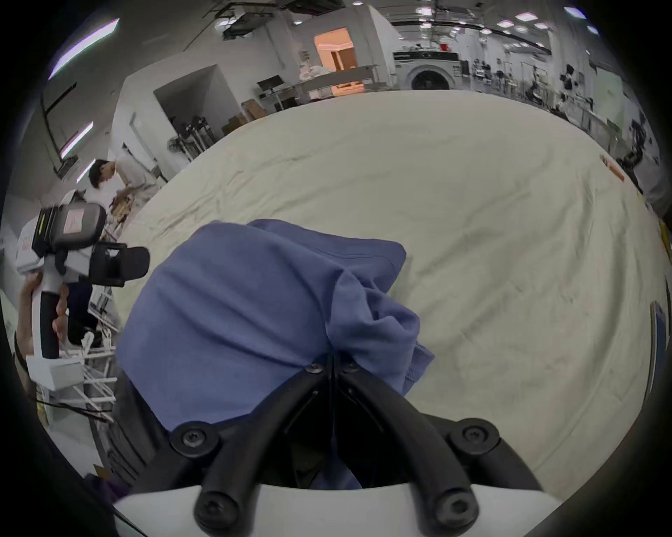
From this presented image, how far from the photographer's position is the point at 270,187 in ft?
0.782

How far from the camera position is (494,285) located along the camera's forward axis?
97 millimetres

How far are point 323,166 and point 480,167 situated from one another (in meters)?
0.188

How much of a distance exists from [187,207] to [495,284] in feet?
1.616

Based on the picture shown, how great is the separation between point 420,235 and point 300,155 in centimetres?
24.4

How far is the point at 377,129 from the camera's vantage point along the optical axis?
10.96 inches

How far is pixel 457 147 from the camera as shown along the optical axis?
0.194 meters

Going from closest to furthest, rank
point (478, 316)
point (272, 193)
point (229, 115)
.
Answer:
point (478, 316), point (272, 193), point (229, 115)

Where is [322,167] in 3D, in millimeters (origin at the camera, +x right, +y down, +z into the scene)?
(-17, -129, 232)

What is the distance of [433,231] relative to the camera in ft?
0.432

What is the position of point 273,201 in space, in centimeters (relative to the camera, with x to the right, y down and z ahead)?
(-7.2, -7.7, 21.4)

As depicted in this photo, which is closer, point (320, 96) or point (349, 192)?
point (349, 192)

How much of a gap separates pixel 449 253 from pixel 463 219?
0.038m

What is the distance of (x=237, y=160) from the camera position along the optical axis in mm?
398

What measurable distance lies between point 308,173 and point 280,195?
4.9 centimetres

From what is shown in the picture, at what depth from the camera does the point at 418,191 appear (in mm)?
160

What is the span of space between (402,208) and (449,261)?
0.203 ft

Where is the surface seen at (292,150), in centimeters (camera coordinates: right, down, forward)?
(-7.7, -20.9, 30.8)

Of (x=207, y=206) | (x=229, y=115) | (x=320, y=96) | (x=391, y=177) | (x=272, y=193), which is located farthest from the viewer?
(x=320, y=96)

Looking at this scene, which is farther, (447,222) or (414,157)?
(414,157)

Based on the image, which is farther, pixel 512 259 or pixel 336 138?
pixel 336 138

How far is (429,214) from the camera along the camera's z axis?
0.465 ft

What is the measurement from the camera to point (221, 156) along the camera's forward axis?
0.525 meters
